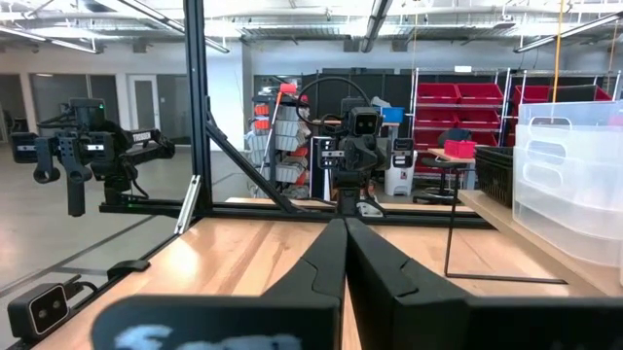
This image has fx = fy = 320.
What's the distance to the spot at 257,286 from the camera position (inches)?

19.1 in

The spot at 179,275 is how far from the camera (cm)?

50.9 cm

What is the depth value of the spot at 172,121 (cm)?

464.5 cm

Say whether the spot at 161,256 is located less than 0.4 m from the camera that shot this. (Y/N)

N

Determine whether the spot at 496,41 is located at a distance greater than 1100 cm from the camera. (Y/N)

N

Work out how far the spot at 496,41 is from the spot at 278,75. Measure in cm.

309.3 cm

